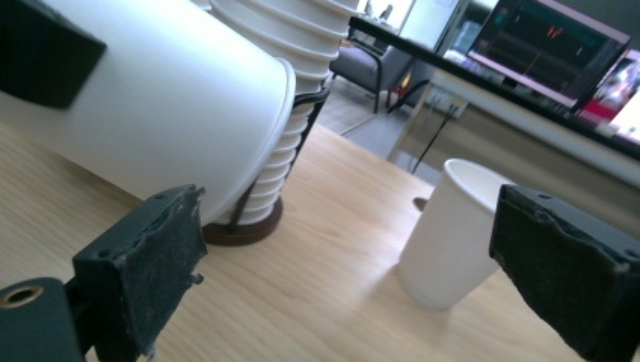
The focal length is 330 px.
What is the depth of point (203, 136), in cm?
11.2
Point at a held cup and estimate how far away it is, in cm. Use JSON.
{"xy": [165, 97], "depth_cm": 10.4}
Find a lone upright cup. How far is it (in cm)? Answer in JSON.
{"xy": [453, 233], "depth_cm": 24.5}
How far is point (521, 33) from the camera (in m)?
1.566
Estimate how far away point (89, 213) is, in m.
0.228
